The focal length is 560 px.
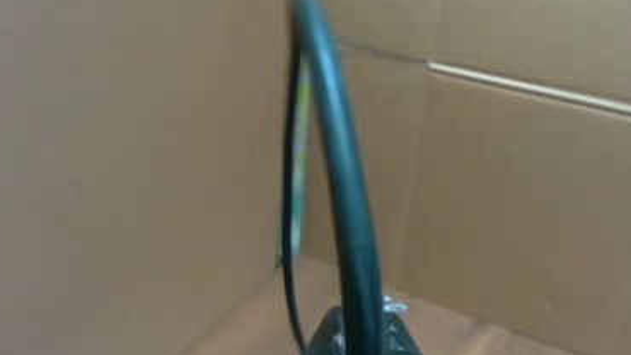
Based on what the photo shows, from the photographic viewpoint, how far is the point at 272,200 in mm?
1027

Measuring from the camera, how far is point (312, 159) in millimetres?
1051

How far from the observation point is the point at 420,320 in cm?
99.4

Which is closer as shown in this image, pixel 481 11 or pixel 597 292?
pixel 481 11

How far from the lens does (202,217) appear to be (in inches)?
33.47

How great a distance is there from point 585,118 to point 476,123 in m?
0.164

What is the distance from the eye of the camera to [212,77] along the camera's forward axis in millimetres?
777

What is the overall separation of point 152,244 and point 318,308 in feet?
1.182

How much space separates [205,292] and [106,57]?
1.445 feet

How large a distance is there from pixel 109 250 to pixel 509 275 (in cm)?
62.6

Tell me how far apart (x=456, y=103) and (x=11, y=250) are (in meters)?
0.623

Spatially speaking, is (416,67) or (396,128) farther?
(396,128)

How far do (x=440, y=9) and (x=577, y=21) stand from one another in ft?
0.654

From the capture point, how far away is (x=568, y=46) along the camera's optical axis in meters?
0.742

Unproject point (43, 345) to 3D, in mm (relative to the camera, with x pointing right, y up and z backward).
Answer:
(-301, -186, -662)

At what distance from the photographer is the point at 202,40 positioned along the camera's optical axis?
0.733 meters

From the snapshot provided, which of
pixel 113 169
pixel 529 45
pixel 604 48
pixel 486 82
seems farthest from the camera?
pixel 486 82

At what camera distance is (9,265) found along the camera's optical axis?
590mm

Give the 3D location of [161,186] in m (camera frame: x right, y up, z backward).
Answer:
(-0.200, -0.011, -0.754)

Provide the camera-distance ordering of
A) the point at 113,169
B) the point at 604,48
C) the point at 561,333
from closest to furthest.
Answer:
the point at 113,169 < the point at 604,48 < the point at 561,333

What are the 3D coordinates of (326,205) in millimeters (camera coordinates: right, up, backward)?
(24, -53, -1079)

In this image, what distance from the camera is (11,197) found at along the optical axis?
1.863 ft

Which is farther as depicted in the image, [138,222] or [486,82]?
[486,82]
